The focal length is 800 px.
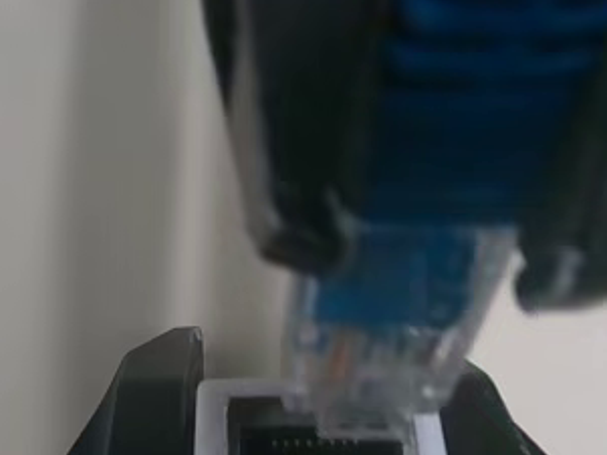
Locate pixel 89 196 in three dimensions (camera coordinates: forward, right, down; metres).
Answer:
(0.114, -0.031, -0.005)

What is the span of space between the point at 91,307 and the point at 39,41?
49mm

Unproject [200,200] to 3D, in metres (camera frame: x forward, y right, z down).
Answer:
(0.115, -0.015, -0.004)

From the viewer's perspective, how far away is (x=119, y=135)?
120mm

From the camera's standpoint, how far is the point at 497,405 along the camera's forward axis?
0.077 metres

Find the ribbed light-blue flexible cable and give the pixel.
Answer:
[489,37]

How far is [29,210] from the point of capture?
0.368 ft

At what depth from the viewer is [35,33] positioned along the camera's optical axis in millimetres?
129

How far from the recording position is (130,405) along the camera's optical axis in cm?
7.2

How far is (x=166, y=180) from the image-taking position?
11.6cm

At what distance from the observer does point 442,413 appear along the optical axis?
0.074 meters

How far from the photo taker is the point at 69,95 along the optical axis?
0.403ft

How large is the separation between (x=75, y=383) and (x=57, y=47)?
0.189ft
